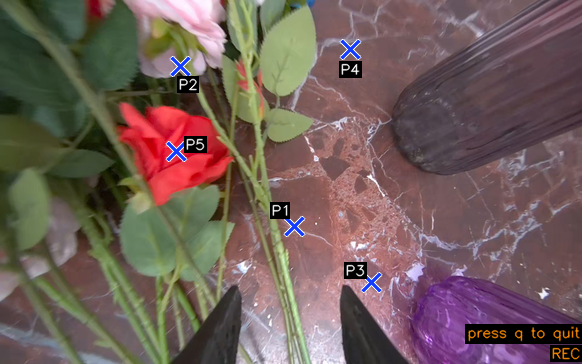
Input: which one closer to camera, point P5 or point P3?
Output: Point P5 is closest.
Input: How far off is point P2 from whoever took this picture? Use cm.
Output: Point P2 sits about 17.1 centimeters away.
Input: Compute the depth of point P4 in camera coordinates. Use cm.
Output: I'd estimate 23.8 centimeters.
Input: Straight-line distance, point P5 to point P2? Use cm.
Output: Roughly 8.7 centimeters in a straight line.
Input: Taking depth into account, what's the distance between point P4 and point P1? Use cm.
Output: About 20.0 centimeters.
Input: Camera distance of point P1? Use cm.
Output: It's about 19.9 centimeters away.
